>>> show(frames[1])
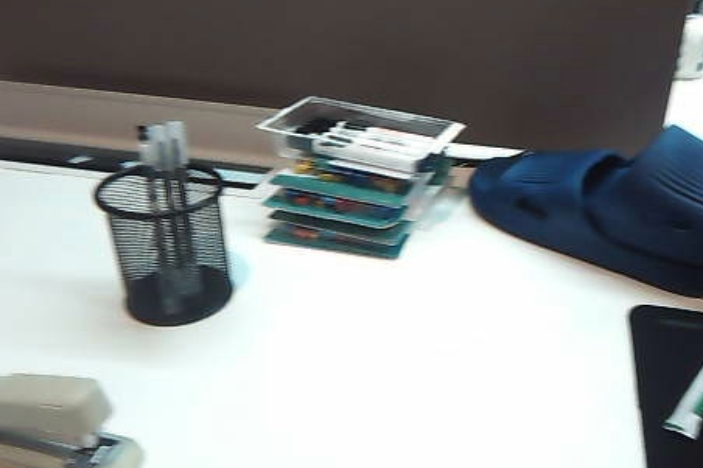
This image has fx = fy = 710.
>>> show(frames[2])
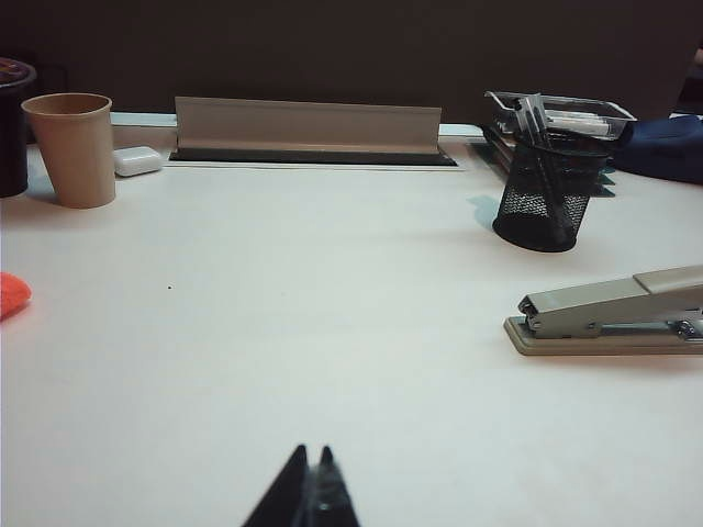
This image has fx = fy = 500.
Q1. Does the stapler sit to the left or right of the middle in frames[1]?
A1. left

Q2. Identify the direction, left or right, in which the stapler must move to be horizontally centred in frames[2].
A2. left

